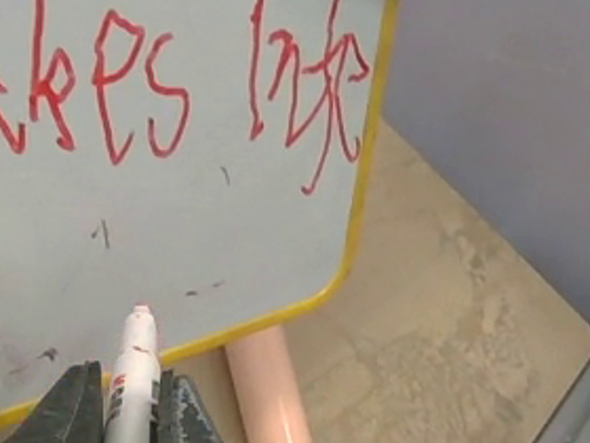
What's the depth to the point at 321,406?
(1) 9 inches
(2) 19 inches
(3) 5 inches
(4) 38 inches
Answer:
2
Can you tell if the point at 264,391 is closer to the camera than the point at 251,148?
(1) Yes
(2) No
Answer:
2
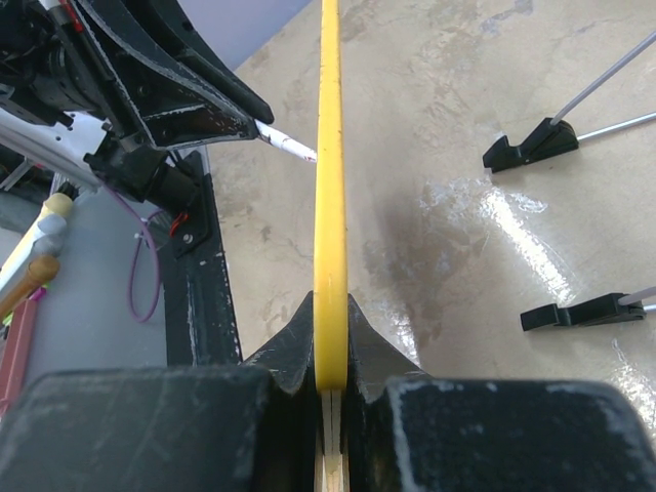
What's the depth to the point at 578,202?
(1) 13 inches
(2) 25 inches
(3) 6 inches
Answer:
1
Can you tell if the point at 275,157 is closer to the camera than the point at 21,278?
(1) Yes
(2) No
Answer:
1
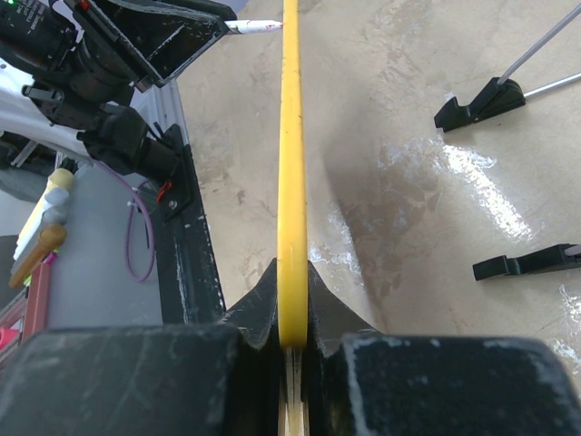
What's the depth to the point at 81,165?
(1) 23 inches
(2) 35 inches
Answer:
2
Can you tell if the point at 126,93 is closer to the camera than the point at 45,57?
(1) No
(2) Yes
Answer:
1
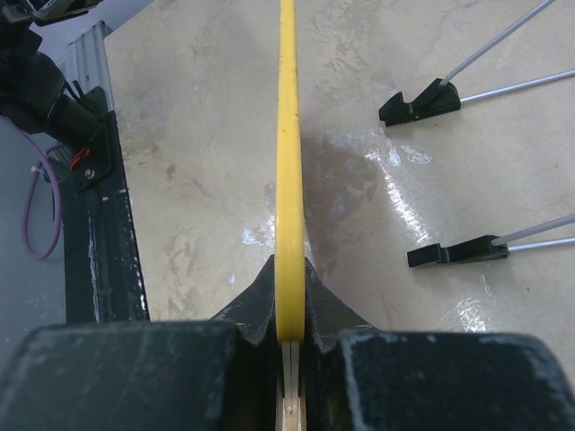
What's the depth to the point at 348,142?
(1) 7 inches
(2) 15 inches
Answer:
2
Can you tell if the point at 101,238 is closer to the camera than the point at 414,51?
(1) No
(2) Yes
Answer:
1
